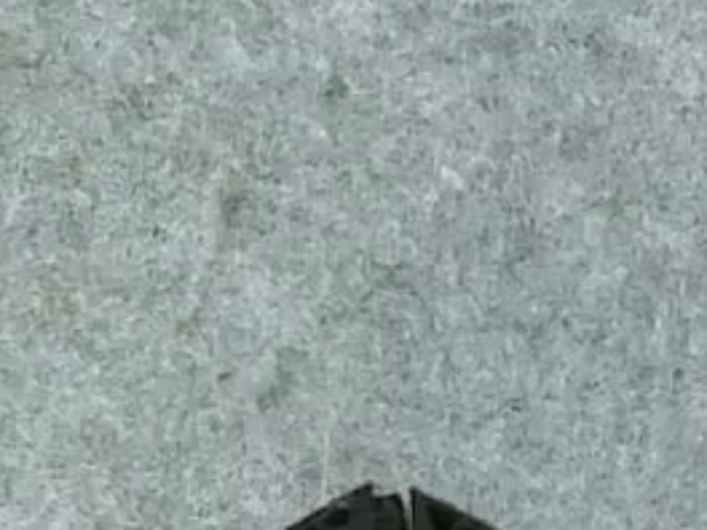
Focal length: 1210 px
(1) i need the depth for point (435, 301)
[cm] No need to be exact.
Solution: 27cm.
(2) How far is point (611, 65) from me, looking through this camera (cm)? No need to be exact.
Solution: 27cm.
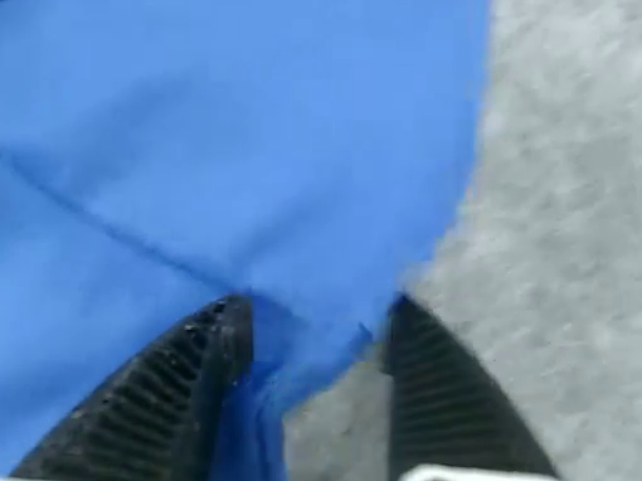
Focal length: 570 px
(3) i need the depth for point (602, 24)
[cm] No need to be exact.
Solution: 14cm.
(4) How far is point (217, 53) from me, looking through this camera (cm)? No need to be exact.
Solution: 12cm.
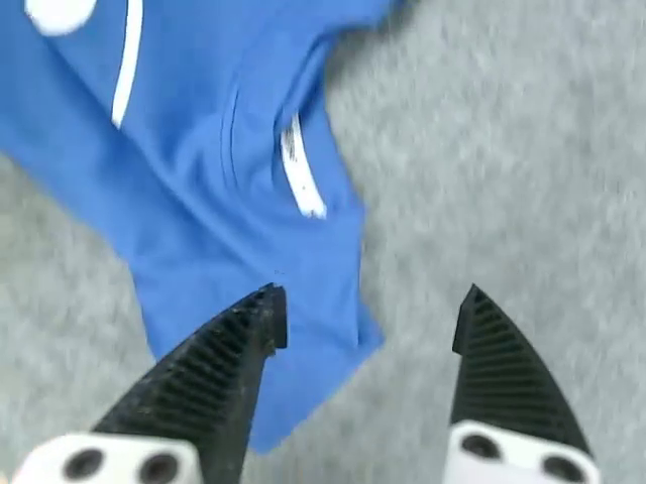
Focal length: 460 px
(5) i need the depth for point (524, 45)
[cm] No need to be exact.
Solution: 23cm.
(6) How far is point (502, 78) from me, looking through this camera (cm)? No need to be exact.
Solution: 23cm.
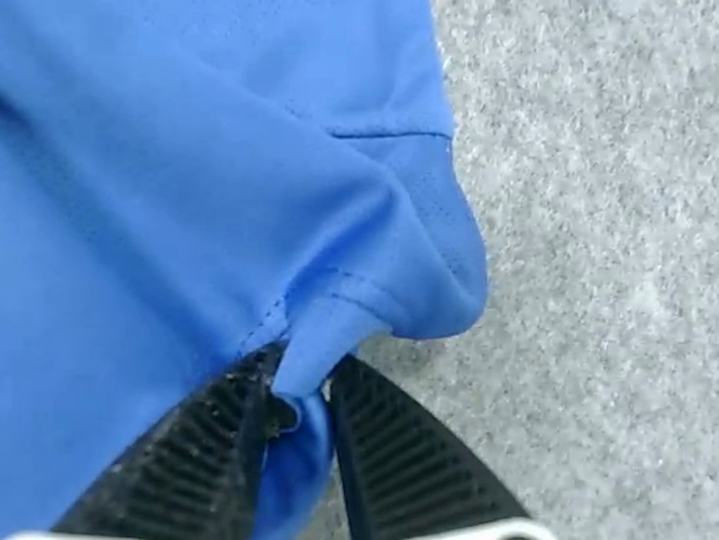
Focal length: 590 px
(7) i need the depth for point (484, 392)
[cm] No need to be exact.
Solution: 15cm.
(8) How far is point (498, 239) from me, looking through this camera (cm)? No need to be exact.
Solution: 15cm.
